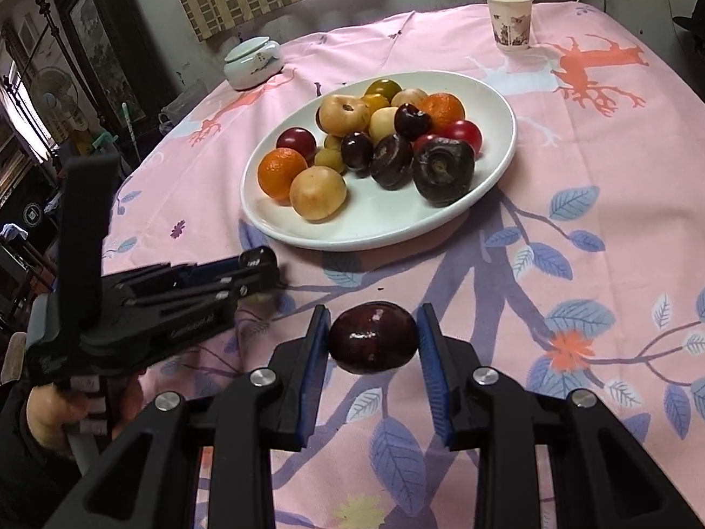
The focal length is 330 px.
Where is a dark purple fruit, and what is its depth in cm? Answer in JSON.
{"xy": [375, 336], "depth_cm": 10.7}
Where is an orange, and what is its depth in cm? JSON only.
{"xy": [279, 166], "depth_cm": 27.2}
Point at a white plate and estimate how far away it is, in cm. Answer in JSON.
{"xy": [375, 217], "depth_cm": 25.5}
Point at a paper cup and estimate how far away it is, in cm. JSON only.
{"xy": [510, 10], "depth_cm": 35.6}
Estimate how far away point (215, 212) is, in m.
0.34
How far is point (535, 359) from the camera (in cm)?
15.5
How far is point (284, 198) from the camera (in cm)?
28.5
